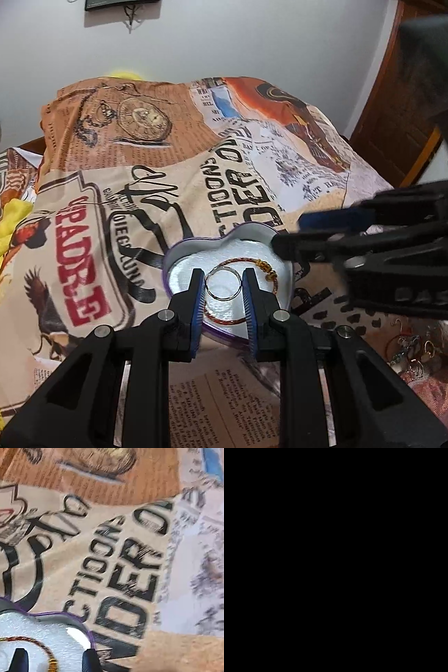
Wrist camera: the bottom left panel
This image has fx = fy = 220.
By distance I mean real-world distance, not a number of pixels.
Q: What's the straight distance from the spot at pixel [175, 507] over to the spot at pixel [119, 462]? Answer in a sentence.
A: Measured point to point, the spot at pixel [175, 507] and the spot at pixel [119, 462] are 7.8 inches apart.
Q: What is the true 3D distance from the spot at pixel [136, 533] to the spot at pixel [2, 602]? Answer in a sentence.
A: The 3D distance between the spot at pixel [136, 533] and the spot at pixel [2, 602] comes to 5.6 inches.
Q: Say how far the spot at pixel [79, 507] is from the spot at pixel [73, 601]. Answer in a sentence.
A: The spot at pixel [79, 507] and the spot at pixel [73, 601] are 8.0 inches apart.
